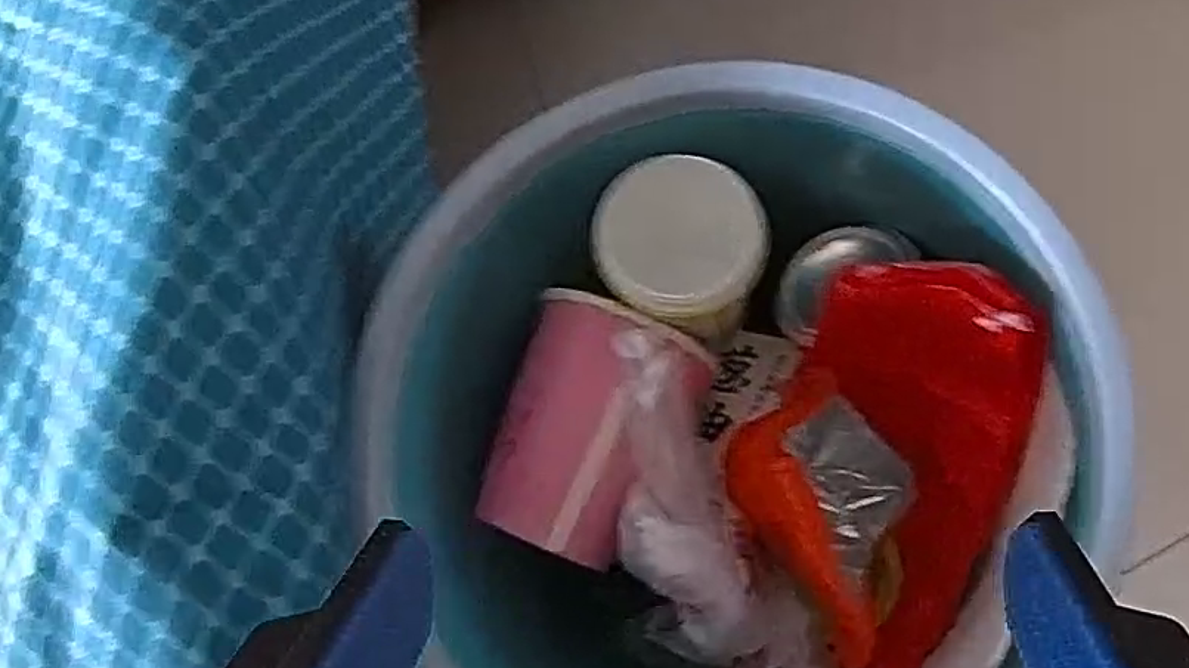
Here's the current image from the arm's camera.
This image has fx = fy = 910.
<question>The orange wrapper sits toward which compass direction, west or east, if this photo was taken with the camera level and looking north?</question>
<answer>east</answer>
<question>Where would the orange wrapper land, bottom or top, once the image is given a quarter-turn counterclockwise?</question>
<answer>top</answer>
